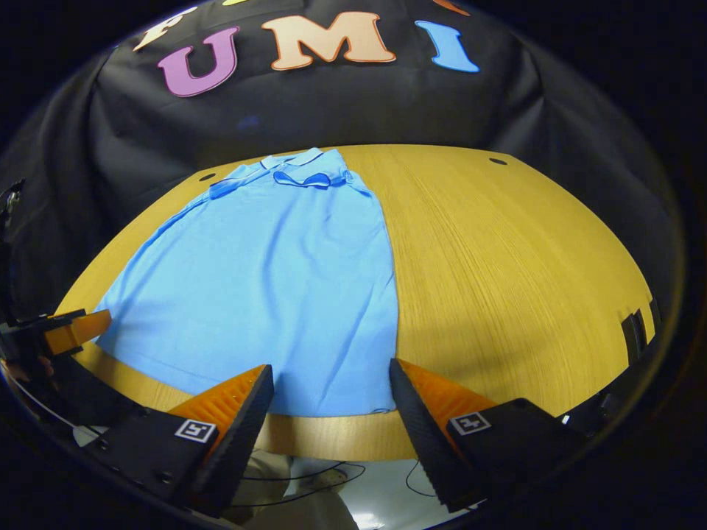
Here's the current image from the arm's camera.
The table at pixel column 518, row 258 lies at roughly 21.2 cm from the camera.
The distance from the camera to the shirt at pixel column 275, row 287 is 20.3 cm.
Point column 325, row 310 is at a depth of 18.2 cm.
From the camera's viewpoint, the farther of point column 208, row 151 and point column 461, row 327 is point column 208, row 151.
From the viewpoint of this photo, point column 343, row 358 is 15.0 cm away.
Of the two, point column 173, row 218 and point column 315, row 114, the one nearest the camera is point column 173, row 218.
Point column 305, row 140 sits 63.3 cm from the camera.
